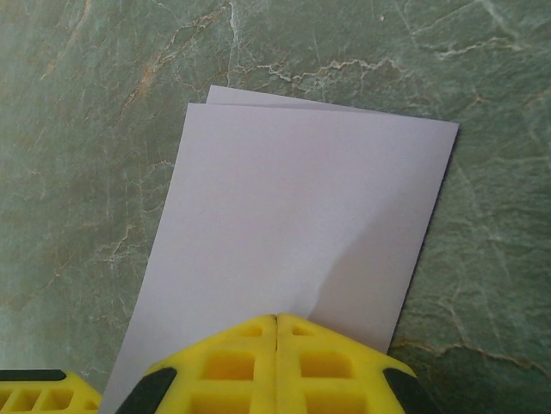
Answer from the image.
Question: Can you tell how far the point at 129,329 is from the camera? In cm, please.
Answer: About 14.8 cm.

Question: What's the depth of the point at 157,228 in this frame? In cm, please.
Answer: About 14.4 cm.

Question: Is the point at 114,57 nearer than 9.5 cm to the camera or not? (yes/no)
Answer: No.

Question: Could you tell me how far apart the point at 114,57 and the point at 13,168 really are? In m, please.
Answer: About 0.217 m.

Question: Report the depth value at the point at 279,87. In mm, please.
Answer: About 106 mm.

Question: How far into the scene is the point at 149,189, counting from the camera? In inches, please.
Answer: About 6.0 in.

